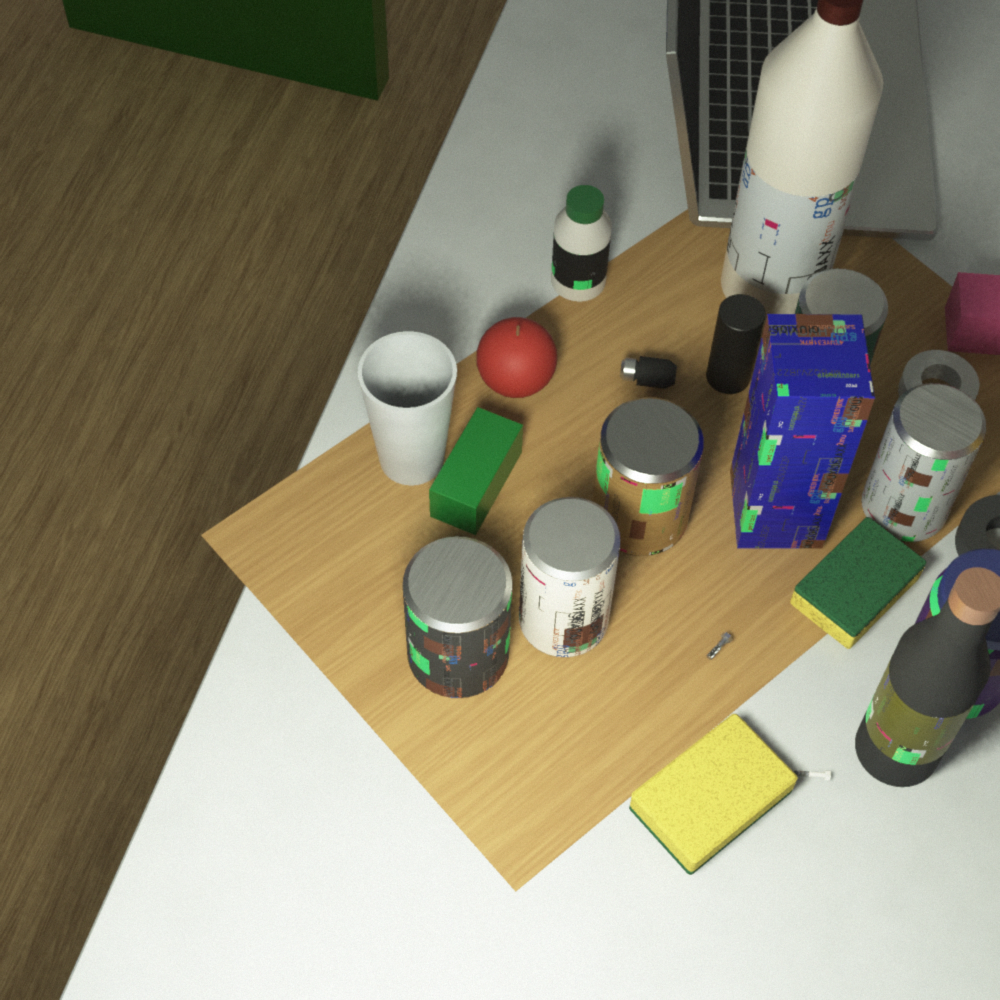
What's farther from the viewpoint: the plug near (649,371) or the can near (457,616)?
plug
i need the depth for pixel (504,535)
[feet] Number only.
4.2
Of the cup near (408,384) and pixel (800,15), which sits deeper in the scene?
pixel (800,15)
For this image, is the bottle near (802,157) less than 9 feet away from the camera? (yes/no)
yes
